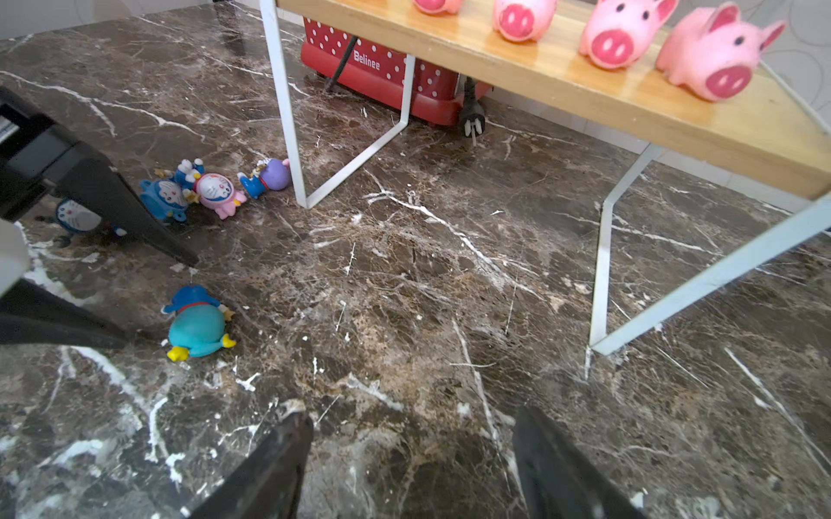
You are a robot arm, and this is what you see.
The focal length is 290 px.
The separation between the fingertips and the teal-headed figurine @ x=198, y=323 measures 161 millimeters.
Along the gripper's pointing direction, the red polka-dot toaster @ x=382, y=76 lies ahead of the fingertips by 391 millimeters.
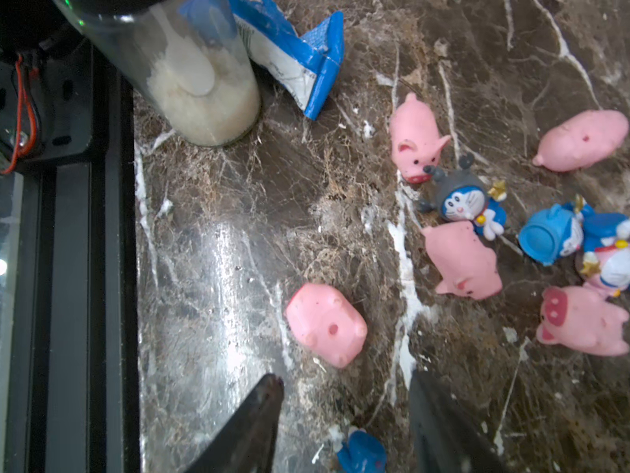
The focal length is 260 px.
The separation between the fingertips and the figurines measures 111 millimeters.
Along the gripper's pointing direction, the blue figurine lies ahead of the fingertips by 7 millimeters.
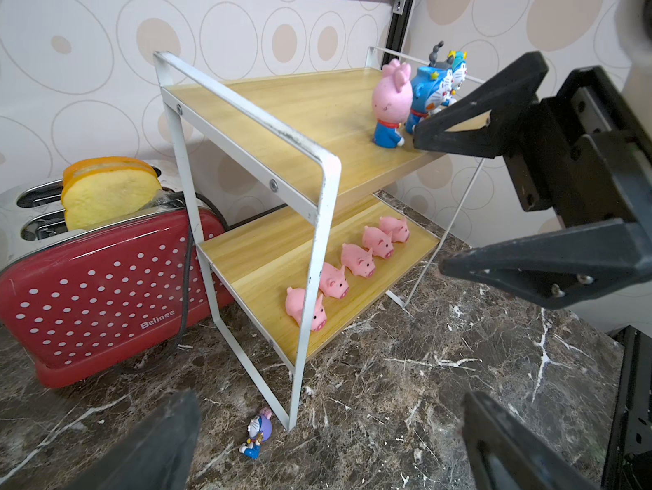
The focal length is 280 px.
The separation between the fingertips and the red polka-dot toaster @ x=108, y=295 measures 349 millimeters.
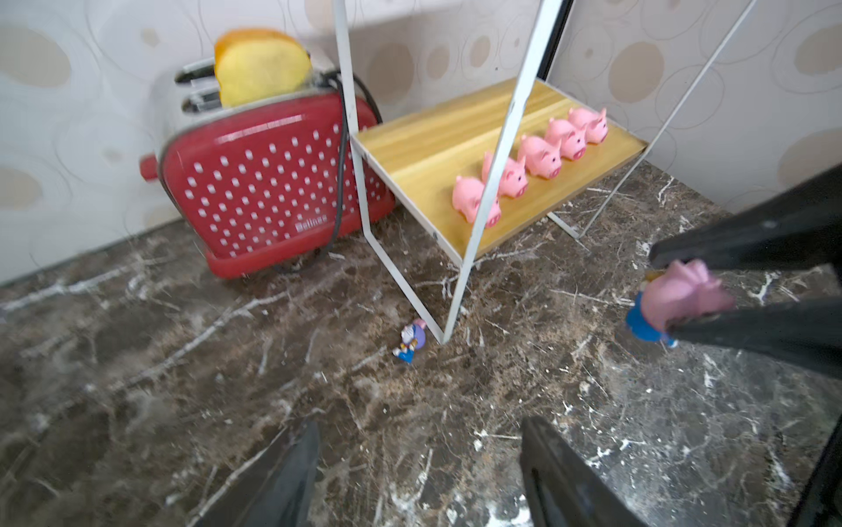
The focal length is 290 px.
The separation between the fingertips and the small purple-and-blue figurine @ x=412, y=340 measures 249 millimeters.
